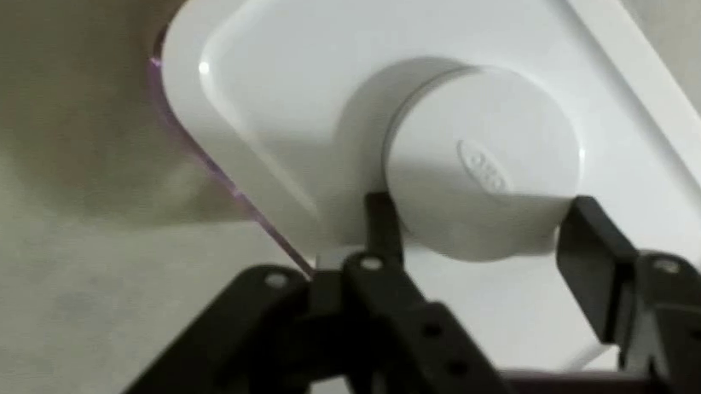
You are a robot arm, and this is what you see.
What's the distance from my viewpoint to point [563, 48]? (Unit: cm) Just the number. 15.7
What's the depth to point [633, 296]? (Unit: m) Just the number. 0.122
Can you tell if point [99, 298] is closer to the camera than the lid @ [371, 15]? no
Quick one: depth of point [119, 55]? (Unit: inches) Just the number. 11.7
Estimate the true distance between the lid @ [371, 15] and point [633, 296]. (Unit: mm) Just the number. 88
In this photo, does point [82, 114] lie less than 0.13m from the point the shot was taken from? no
